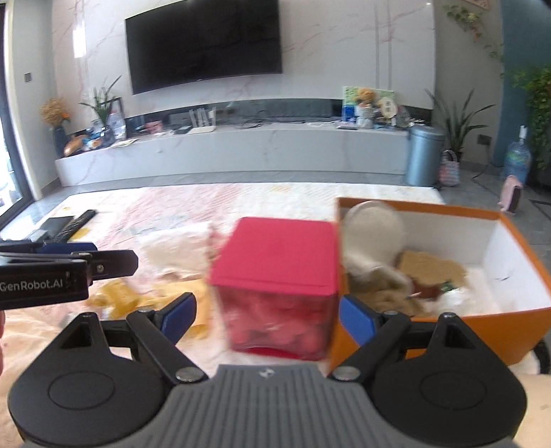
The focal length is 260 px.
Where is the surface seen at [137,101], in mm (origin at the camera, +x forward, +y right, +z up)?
(1890, -1169, 1061)

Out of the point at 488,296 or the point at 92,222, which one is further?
the point at 92,222

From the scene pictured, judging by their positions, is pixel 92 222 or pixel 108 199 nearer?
pixel 92 222

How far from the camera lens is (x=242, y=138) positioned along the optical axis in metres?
1.766

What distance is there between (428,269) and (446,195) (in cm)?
150.8

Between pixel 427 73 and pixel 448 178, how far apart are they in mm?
819

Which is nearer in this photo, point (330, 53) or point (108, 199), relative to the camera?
point (108, 199)

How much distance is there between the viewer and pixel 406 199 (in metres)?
0.597

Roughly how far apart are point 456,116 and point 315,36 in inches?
49.75

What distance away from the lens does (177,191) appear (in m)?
0.694

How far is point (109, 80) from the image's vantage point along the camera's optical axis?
1774mm

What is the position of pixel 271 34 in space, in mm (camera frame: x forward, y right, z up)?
(1477, -19, 1287)

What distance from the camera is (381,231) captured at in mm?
356

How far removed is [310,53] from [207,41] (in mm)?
737

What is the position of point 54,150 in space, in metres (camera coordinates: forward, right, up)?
(2.022, -2.326, 0.812)

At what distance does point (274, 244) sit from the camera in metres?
0.275

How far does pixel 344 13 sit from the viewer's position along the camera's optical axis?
1405mm

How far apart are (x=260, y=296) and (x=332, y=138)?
164.9 centimetres

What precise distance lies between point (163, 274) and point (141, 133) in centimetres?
210.7

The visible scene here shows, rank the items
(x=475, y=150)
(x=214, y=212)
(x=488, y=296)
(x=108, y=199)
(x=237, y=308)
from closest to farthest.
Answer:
(x=237, y=308), (x=488, y=296), (x=214, y=212), (x=108, y=199), (x=475, y=150)

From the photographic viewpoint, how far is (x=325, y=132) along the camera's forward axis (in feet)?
5.537

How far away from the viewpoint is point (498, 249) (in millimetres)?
317

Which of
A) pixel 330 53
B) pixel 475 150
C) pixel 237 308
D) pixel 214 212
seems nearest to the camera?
pixel 237 308
